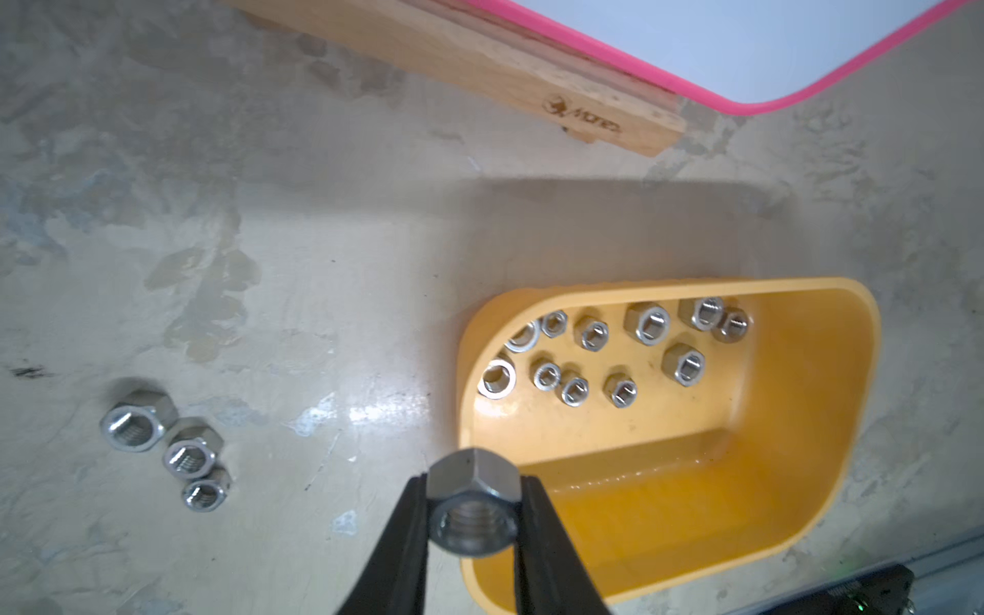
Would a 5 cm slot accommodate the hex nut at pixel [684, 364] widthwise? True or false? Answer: true
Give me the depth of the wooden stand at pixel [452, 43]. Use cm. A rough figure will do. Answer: 11
